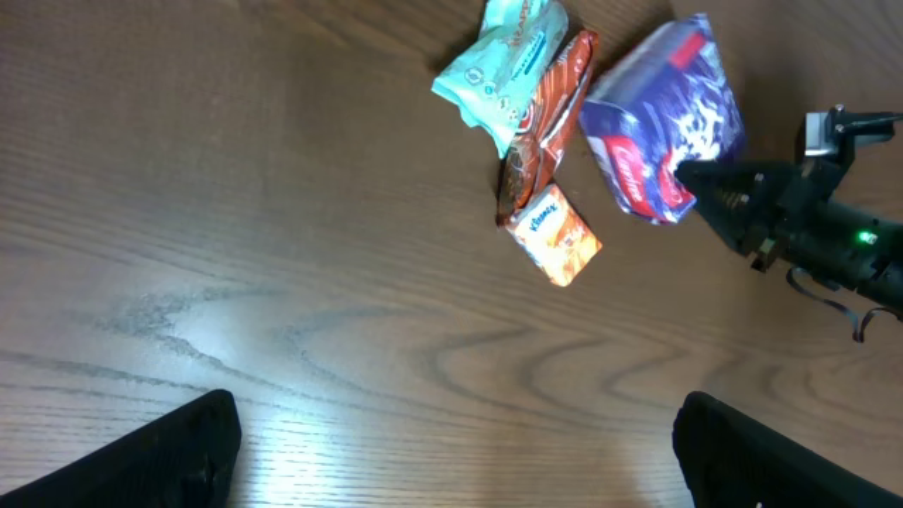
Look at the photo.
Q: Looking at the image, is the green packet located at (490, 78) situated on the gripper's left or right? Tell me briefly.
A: Easy: right.
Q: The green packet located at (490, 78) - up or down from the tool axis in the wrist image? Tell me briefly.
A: Up, in its own frame.
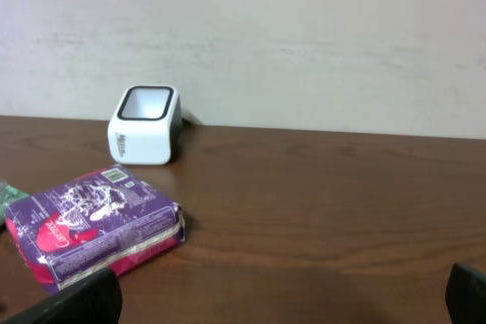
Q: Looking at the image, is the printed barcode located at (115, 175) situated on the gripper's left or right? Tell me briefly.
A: Easy: left.
